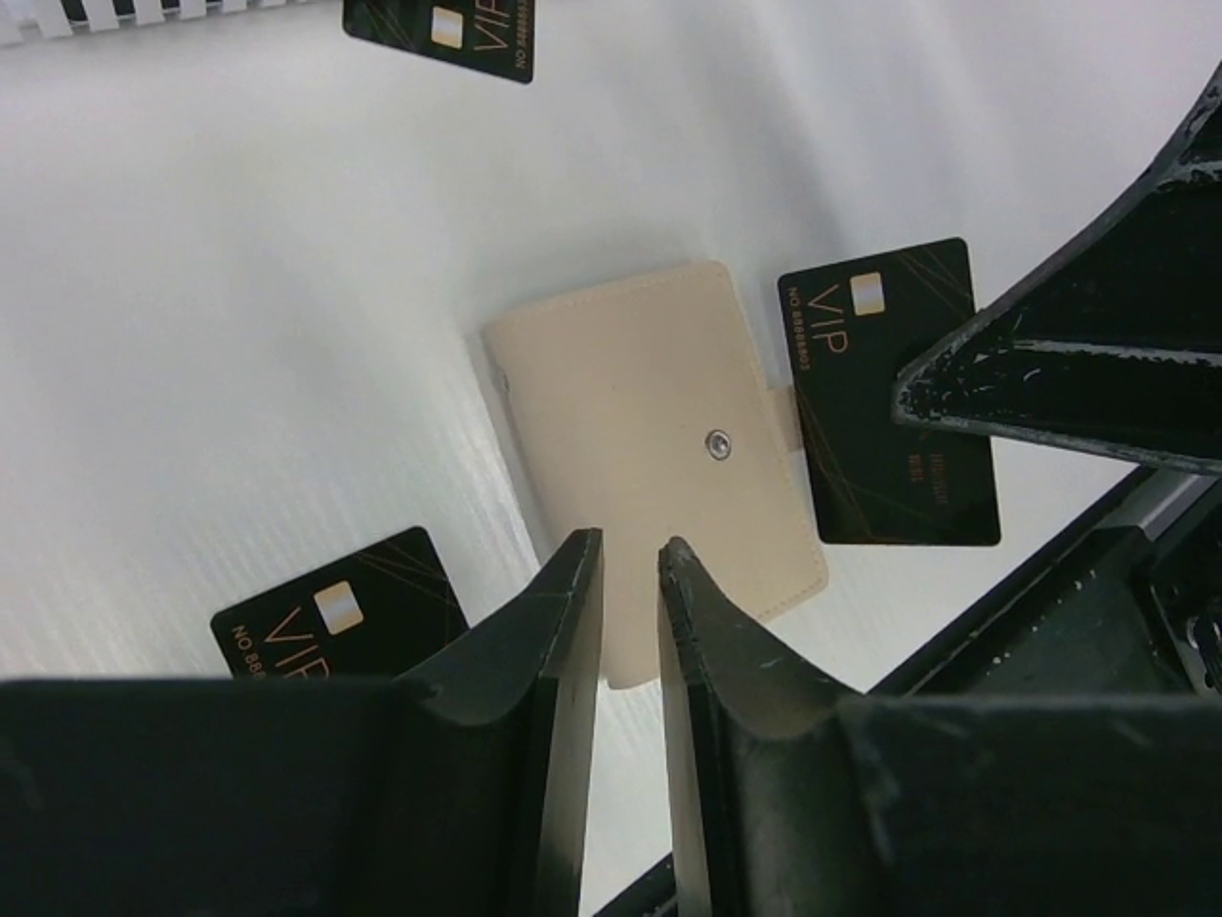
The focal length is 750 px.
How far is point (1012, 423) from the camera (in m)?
0.186
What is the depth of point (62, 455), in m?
0.162
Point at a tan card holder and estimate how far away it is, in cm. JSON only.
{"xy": [646, 419], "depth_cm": 20.5}
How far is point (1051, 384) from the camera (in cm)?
17.9
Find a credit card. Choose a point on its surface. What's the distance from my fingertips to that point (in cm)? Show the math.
Where the fingertips would meet: pixel (625, 556), depth ~ 14.9 cm
Credit card: pixel (888, 482), depth ~ 21.6 cm
Ahead = object depth - fingertip depth = 21.6 - 14.9 = 6.7 cm
Right of the fingertips ~ 7.7 cm
Down from the fingertips ~ -1.3 cm
Total distance = sqrt(ahead**2 + right**2 + down**2) = sqrt(6.7**2 + 7.7**2 + (-1.3)**2) = 10.3 cm
